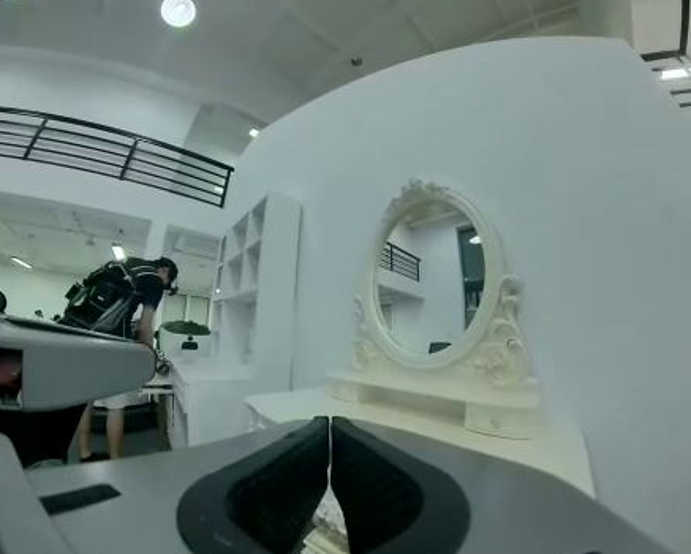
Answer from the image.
With the spot at pixel <231, 358> set to zero depth, the spot at pixel <275, 95> sits at 2.34 meters.
Along the camera's viewing axis, the spot at pixel <320, 369> is 1.15 meters out.
The depth of the spot at pixel <377, 129> is 1.22 meters.
